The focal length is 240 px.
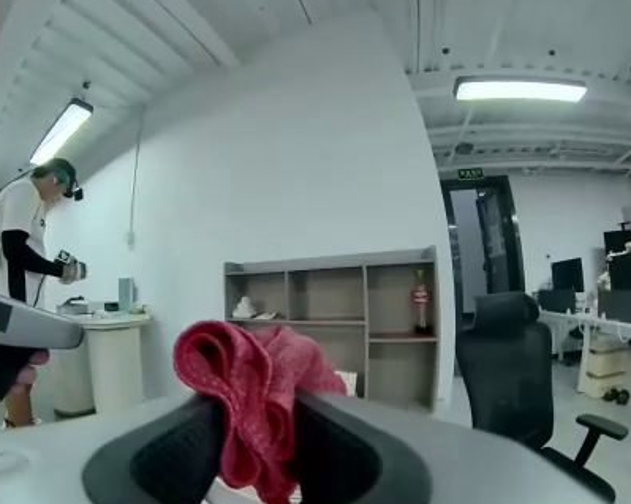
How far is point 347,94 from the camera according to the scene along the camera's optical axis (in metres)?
1.189

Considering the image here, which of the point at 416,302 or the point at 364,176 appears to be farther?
the point at 364,176

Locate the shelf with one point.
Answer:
(336,316)

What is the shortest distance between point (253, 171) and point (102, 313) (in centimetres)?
118.3

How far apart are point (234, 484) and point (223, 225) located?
1.287 metres

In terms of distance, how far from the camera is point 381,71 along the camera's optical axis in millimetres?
1164

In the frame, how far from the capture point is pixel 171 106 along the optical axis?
5.108 feet

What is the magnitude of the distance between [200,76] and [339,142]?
53.69 inches

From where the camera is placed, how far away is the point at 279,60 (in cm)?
134.4

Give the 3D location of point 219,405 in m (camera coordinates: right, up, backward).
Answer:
(-0.035, -0.061, -0.077)

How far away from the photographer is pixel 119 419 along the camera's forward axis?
0.166ft

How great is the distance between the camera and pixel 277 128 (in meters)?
1.258

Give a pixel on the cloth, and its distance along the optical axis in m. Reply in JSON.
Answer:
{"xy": [253, 395], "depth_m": 0.082}

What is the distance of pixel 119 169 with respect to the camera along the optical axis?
5.349ft

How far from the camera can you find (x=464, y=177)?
2982mm

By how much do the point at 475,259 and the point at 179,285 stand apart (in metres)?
3.159

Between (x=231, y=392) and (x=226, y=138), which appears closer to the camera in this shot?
(x=231, y=392)

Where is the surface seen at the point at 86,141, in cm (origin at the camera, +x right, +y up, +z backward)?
(-244.3, 132.3, -177.1)

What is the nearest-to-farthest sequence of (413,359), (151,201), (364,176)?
(413,359) → (364,176) → (151,201)
